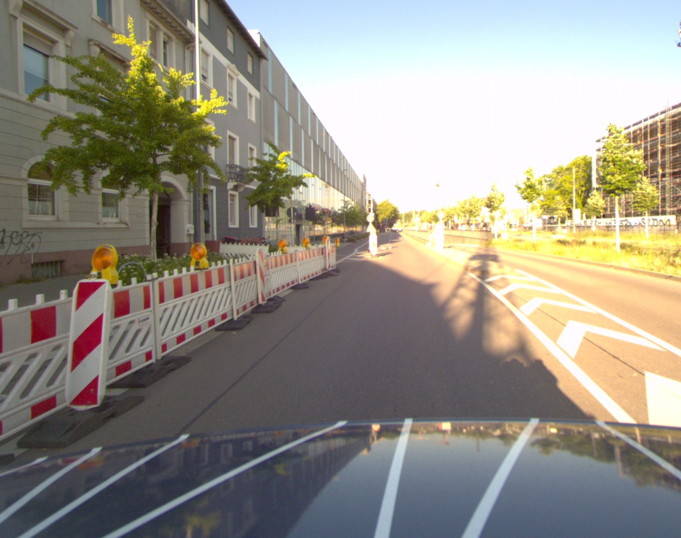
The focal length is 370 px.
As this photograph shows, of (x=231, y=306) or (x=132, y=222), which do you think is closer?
(x=231, y=306)

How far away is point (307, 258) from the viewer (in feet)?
38.6

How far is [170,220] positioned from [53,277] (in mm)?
7150

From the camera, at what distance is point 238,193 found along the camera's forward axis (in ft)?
84.8

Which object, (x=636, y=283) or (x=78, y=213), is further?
(x=78, y=213)

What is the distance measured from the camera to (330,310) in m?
8.20

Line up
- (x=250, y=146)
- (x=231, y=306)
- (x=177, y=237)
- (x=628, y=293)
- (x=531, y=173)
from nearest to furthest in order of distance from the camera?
1. (x=231, y=306)
2. (x=628, y=293)
3. (x=177, y=237)
4. (x=531, y=173)
5. (x=250, y=146)

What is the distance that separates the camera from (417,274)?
1319 cm

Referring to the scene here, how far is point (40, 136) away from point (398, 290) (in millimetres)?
10107

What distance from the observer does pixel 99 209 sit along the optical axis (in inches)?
578

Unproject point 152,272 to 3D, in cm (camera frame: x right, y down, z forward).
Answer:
(-478, 2, 1105)

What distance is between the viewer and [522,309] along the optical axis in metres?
6.89

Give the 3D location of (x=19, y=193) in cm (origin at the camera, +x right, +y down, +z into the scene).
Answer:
(-859, -218, 1197)

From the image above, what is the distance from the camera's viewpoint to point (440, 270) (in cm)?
1425

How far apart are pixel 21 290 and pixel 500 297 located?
12.5 metres

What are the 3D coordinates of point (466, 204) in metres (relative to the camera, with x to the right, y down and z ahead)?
(19.60, -9.89, 54.14)

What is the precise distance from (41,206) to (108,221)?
258 cm

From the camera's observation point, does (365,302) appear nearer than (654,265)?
Yes

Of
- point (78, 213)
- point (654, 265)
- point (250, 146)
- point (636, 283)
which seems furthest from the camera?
point (250, 146)

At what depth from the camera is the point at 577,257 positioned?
591 inches

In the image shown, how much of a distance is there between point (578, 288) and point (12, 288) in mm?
14963

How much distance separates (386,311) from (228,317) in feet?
9.59

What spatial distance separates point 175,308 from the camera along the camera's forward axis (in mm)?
5246
